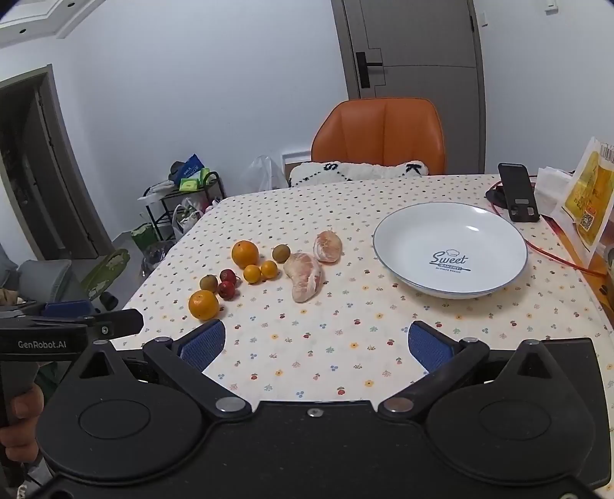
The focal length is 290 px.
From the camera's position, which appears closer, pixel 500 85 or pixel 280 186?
pixel 500 85

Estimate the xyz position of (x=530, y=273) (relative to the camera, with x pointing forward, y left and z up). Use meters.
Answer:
(0.300, -0.283, -0.025)

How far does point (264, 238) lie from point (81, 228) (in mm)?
2780

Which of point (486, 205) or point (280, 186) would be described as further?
point (280, 186)

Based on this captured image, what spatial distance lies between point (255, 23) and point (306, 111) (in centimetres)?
70.1

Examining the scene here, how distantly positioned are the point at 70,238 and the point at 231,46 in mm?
2536

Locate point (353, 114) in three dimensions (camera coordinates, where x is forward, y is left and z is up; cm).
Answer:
(90.6, -12.9, 48.3)

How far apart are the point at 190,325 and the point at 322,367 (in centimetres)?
18.7

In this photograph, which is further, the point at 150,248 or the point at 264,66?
the point at 150,248

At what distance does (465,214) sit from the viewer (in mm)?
389

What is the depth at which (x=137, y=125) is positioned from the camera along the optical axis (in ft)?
5.852

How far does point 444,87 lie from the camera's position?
1.418m

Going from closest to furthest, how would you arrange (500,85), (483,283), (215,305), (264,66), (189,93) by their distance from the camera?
(483,283) → (215,305) → (500,85) → (264,66) → (189,93)

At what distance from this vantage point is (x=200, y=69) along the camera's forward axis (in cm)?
152.8

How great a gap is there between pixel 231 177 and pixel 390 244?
72.56 inches

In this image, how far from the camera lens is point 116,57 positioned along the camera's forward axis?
1.432 metres

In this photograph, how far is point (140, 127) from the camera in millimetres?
1797

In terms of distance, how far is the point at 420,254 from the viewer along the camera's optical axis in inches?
14.64

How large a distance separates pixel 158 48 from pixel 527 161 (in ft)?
7.927

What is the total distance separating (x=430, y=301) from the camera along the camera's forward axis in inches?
12.10

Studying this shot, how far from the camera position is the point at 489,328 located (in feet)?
0.836

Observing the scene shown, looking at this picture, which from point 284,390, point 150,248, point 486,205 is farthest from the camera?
point 150,248

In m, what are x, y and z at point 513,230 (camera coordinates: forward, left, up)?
(0.323, -0.269, 0.033)
